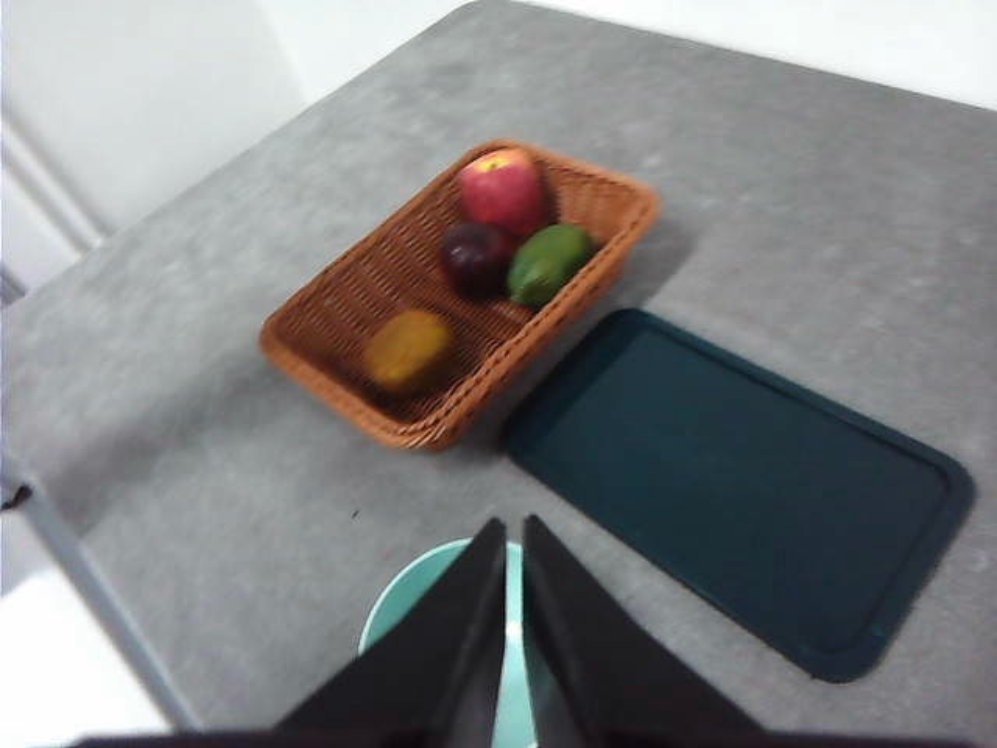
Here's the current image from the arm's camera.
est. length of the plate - 11 inches
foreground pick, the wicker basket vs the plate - the plate
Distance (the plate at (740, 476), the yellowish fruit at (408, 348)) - 10 inches
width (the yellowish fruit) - 3 inches
